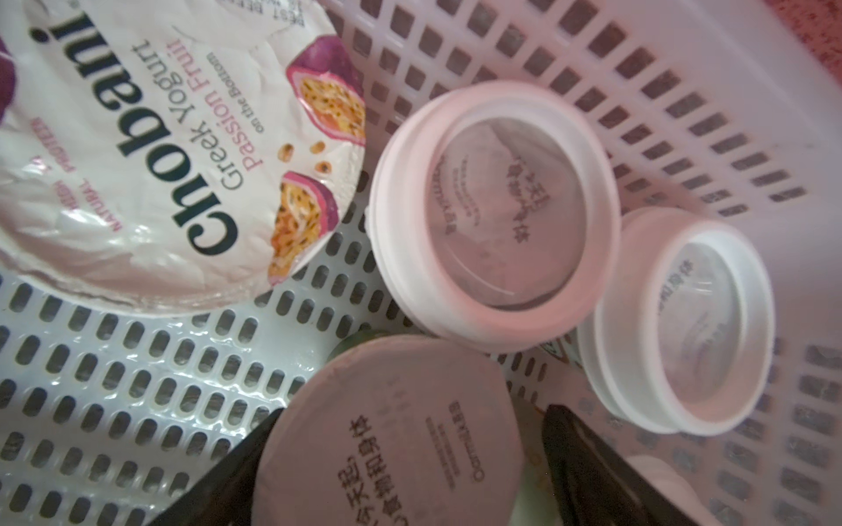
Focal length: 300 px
Which way in the onboard image, up or down, gets the tool pointing at the wide foil-lidded Chobani cup at (182, 114)?
=> To line up on the wide foil-lidded Chobani cup at (182, 114), the camera view shows the gripper should go up.
fingertips to the wide foil-lidded Chobani cup at (182, 114), forward component along the tool axis only?
=> To be level with the wide foil-lidded Chobani cup at (182, 114), the gripper must still advance 2.2 cm.
Right or left: which way to slide the gripper toward the wide foil-lidded Chobani cup at (182, 114)?
=> The wide foil-lidded Chobani cup at (182, 114) lies to the gripper's left.
